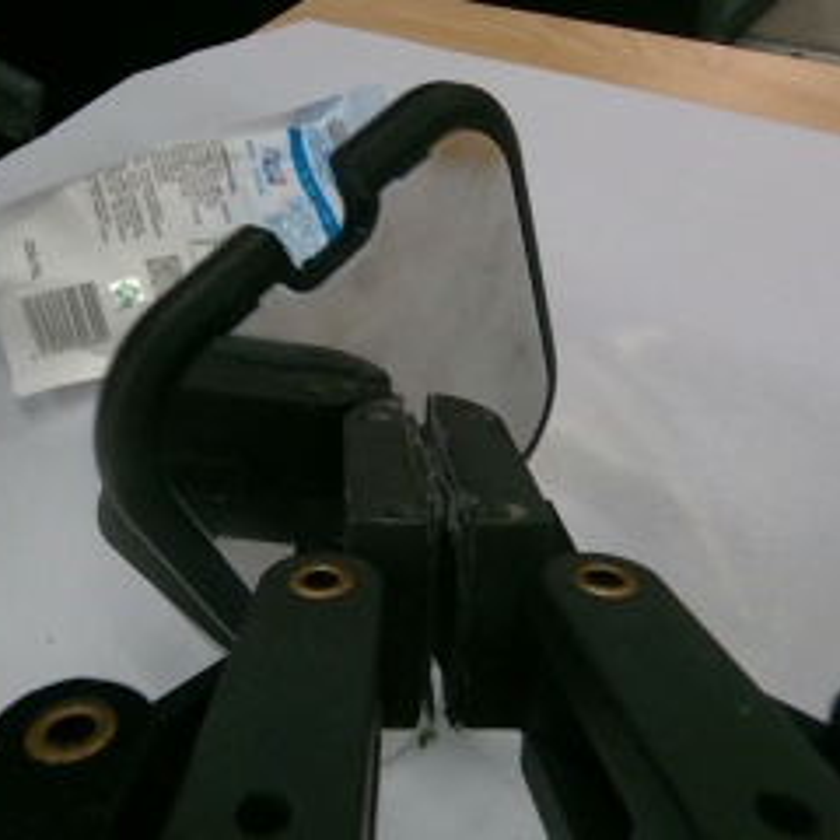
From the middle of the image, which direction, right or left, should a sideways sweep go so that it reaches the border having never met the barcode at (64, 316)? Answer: right
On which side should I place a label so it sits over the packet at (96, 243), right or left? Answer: left
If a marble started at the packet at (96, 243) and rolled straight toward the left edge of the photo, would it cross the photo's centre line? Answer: no
